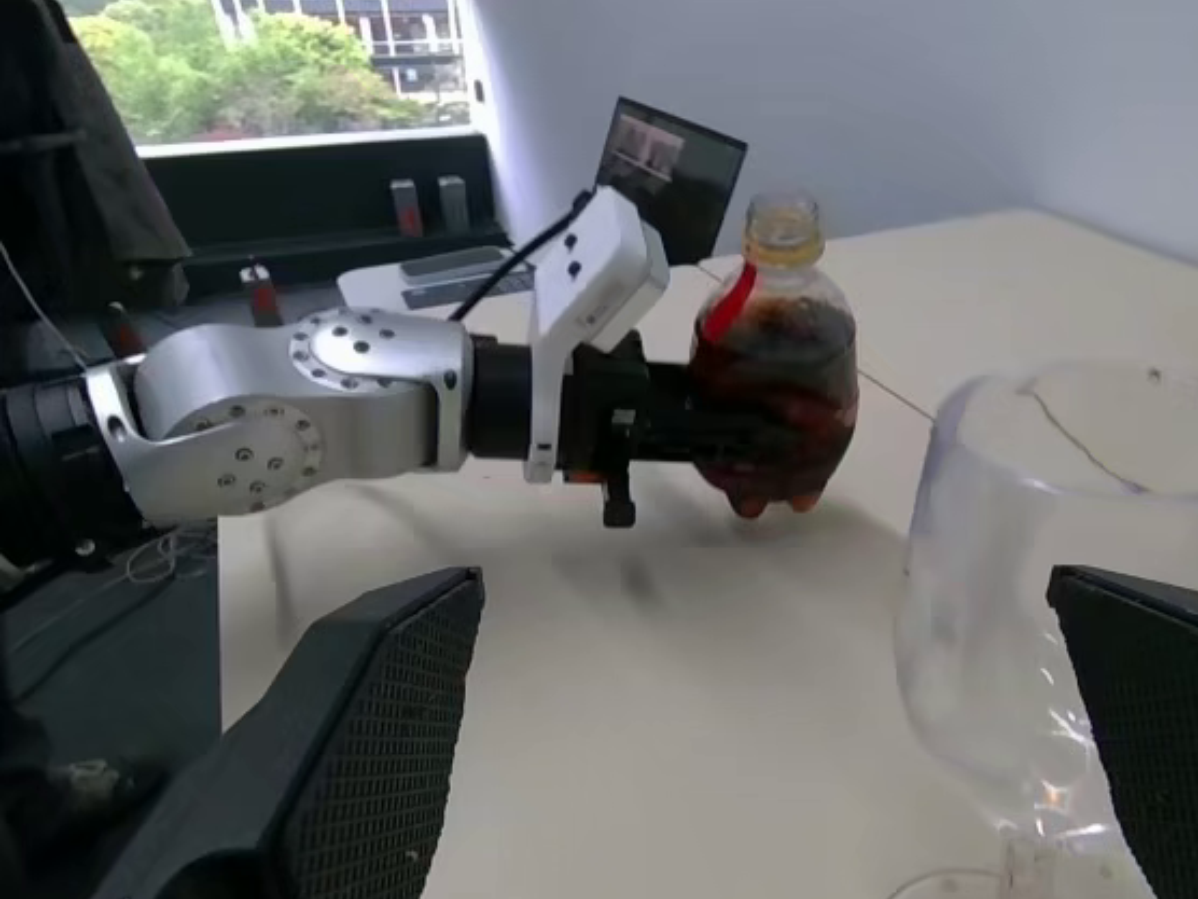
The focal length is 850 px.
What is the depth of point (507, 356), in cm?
34.1
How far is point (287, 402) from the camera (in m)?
0.300
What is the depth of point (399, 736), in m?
0.076
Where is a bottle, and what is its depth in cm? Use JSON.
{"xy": [778, 328], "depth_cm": 34.5}
